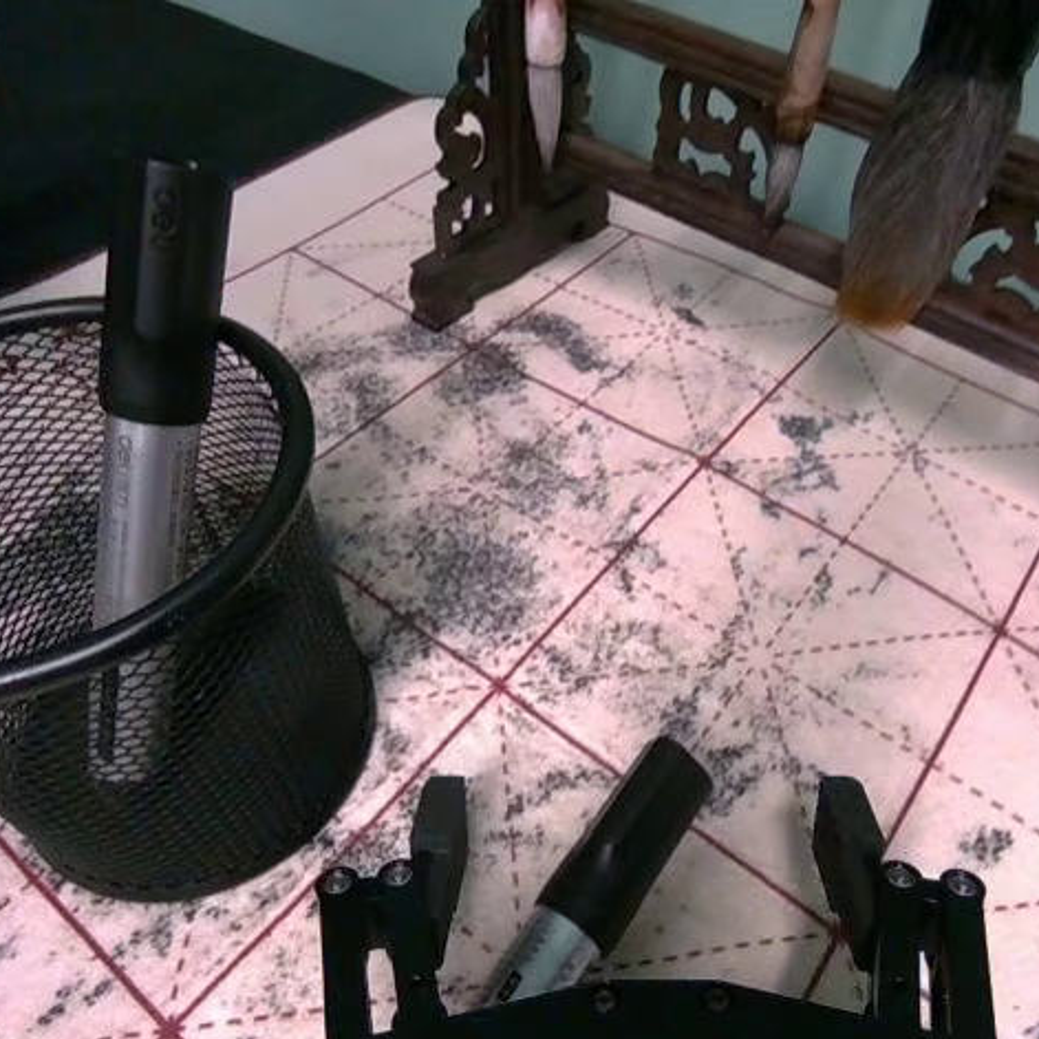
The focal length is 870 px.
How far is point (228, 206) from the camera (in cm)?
15.3
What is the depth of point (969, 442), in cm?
29.4
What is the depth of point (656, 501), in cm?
27.0
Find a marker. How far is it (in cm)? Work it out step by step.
Position in the image: (590, 903)
Opposite edges: (562, 862), (636, 910)
Apparent size = √((636 - 562)² + (910 - 862)²) = 88 px
True size ≈ 1.9 cm
Depth = focal length · true size / apparent size = 870 · 1.9 / 88 = 18.8 cm
